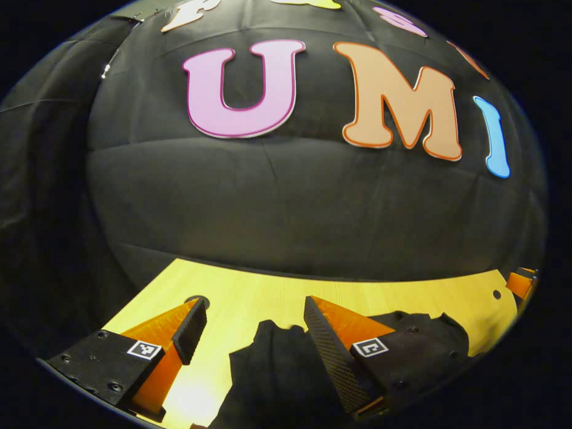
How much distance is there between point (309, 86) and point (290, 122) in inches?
4.01

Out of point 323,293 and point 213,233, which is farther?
point 213,233

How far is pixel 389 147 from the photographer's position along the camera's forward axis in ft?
1.077

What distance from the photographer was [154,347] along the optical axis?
52 mm

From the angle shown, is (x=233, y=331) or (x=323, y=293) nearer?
(x=233, y=331)

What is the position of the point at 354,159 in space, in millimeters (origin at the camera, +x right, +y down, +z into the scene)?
(136, -119, 348)

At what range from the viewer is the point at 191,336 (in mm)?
87

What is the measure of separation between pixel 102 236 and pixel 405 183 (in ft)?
3.116

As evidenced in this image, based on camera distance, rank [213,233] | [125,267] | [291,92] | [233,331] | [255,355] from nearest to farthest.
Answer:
[255,355] < [233,331] < [291,92] < [213,233] < [125,267]

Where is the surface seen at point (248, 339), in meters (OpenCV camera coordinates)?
(-0.051, 0.230, 0.249)

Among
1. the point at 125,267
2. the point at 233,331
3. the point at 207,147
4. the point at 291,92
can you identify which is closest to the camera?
the point at 233,331

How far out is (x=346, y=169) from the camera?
14.05 inches

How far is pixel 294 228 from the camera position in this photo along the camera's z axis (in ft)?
1.371

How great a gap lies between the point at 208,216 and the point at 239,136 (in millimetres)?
213

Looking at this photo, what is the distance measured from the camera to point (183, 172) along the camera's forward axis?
0.384 meters

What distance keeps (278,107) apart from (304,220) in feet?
0.876

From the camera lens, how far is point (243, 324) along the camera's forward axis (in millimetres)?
282

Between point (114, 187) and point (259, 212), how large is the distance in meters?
0.450

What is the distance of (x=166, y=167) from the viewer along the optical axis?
15.07 inches

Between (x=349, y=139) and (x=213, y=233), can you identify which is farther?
(x=213, y=233)

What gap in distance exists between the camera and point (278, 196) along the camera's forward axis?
15.41 inches

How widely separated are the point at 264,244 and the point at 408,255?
0.379 m

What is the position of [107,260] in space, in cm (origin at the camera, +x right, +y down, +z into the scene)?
(-67.2, 20.4, 49.1)
